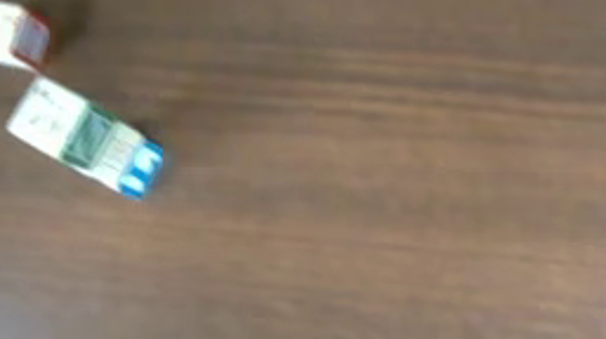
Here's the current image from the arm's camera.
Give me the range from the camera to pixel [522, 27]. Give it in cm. approx. 39.8 cm
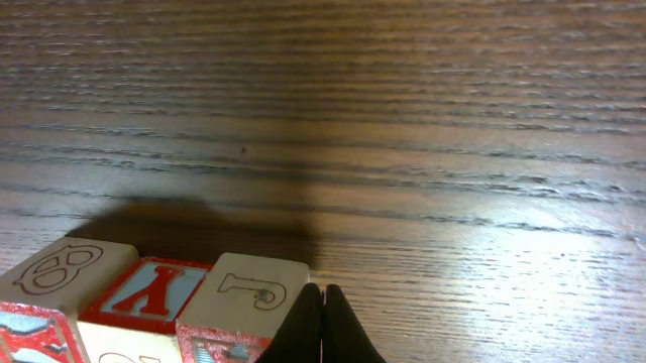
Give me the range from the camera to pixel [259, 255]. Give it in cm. approx. 10.9 cm
